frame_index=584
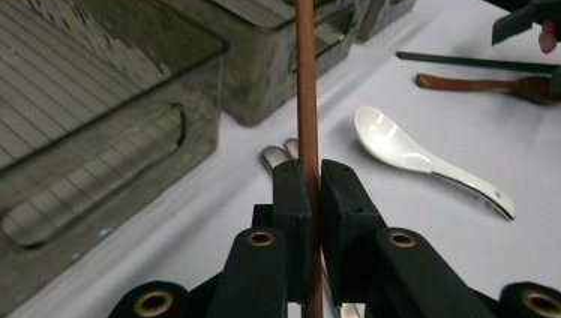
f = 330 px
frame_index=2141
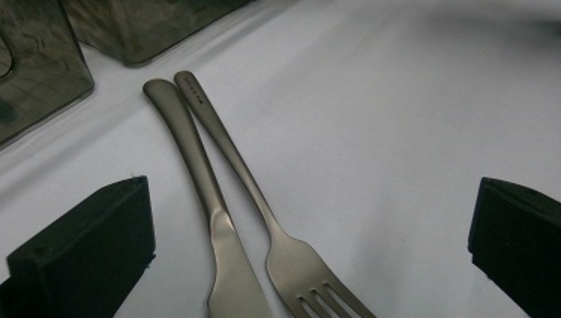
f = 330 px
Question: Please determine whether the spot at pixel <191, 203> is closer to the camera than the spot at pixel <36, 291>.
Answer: nope

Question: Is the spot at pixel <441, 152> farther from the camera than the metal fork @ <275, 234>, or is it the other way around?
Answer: the spot at pixel <441, 152>

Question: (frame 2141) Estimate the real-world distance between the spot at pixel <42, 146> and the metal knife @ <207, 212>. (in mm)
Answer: 96 mm

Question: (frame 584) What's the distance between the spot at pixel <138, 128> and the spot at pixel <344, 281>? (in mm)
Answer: 105 mm

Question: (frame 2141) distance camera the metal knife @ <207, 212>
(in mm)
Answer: 143 mm

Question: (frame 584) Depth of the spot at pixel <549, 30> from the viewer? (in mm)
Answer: 321 mm

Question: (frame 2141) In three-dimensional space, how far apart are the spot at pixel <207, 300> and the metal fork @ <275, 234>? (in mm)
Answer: 38 mm

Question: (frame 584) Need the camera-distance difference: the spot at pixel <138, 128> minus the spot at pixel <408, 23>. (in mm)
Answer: -257 mm

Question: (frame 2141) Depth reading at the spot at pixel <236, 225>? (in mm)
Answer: 144 mm

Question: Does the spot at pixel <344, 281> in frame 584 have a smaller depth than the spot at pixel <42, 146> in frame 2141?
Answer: yep

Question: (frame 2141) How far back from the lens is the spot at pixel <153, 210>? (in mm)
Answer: 145 mm

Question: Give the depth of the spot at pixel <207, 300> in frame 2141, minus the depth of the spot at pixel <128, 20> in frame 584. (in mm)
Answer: -77 mm

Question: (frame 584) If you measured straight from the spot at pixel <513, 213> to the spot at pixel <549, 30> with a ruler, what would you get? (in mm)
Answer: 216 mm

